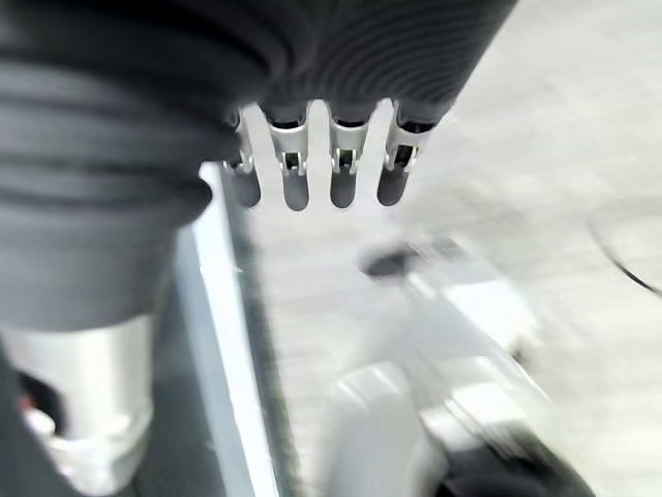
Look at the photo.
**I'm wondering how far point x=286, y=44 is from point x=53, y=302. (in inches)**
Straight line: 4.0 inches.

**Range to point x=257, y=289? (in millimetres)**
Approximately 769 millimetres.

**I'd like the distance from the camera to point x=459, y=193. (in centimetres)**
It's about 64.6 centimetres away.

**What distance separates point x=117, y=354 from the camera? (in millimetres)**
Roughly 142 millimetres.

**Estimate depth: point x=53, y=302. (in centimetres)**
About 10.3 centimetres.

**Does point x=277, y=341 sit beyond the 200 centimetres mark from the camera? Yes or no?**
No.

